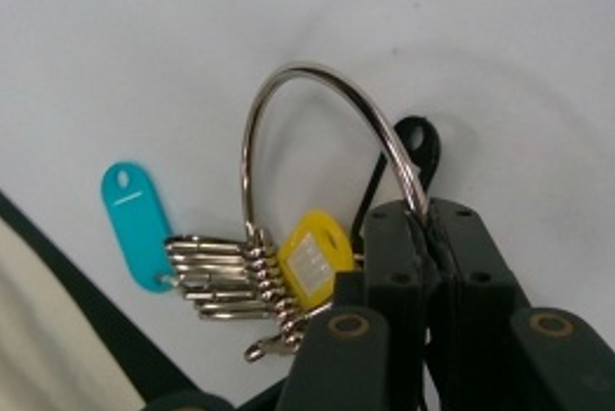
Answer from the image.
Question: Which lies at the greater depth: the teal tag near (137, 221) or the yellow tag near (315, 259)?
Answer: The teal tag

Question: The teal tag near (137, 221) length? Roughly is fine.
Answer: About 0.05 m

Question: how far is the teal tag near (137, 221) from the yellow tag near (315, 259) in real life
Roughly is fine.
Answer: About 0.07 m

